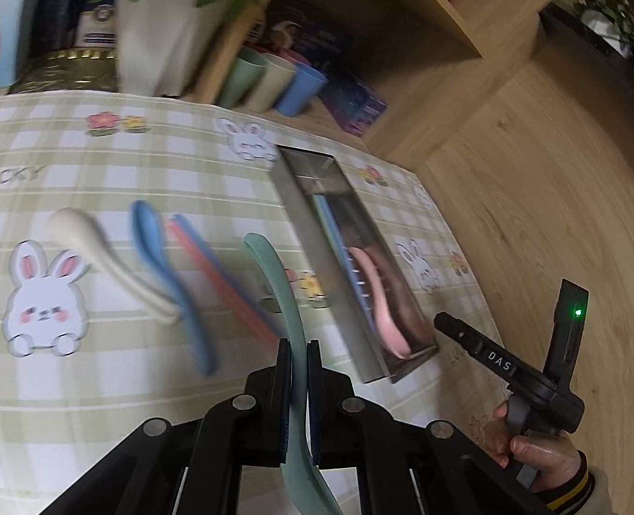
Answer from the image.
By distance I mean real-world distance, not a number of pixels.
How distant is point (215, 293) from point (228, 327)? No need to be exact. Reply in plain English.
Answer:
Just about 3 centimeters.
I'd like the distance from the camera to point (354, 368). No need to be exact. Reply in plain English.
Answer:
Maybe 26 centimeters.
Give me the depth of point (123, 66). No need to be exact. Reply in plain English.
Answer:
Depth: 28 centimeters.
What depth would a depth sensor at the camera report for point (215, 293)? No need to be exact. Reply in plain English.
Answer:
Estimated at 23 centimeters.
Say the depth of point (419, 391). No need to be exact. Reply in plain English.
Answer:
Maybe 30 centimeters.
Tell me how far into the scene point (258, 398) sits, measured from the camera. No need to be exact. Reply in plain English.
Answer:
Looks like 8 centimeters.
